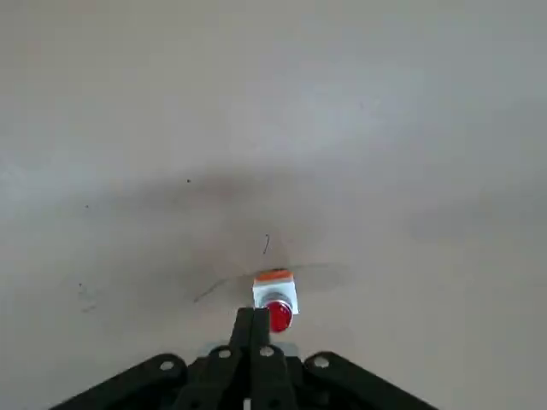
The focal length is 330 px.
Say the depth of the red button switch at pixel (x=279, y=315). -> 10.0 in.
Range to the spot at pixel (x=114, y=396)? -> 3.5 in.
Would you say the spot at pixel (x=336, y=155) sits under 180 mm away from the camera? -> No.
